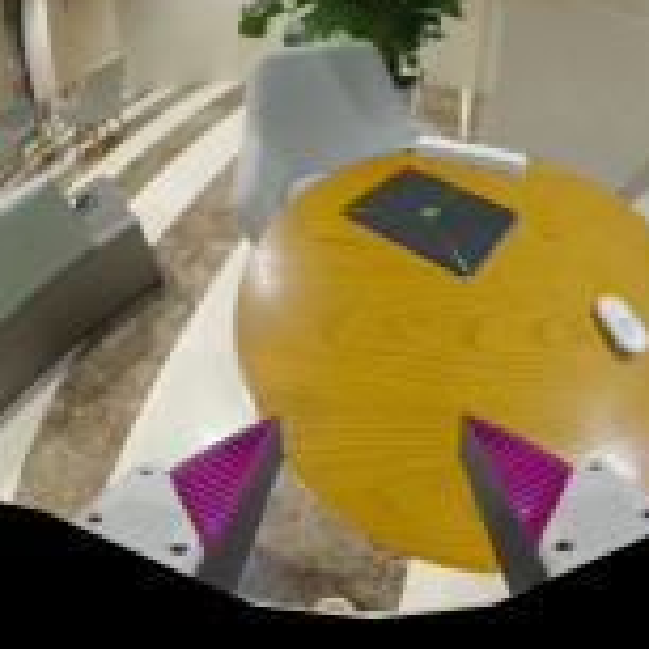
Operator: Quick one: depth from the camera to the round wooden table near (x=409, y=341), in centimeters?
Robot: Roughly 44.0 cm from the viewpoint.
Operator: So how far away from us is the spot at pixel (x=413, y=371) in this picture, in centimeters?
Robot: The camera is 41.5 cm from the spot at pixel (x=413, y=371).
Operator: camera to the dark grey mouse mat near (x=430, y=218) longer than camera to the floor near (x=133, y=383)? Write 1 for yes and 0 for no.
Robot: 0
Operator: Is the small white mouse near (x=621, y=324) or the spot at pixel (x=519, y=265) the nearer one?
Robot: The small white mouse near (x=621, y=324), it seems.
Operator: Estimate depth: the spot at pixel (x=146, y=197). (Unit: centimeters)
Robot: Roughly 216.4 cm from the viewpoint.
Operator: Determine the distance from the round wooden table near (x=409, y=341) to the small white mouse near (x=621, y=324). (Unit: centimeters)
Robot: 30.0 cm or so.
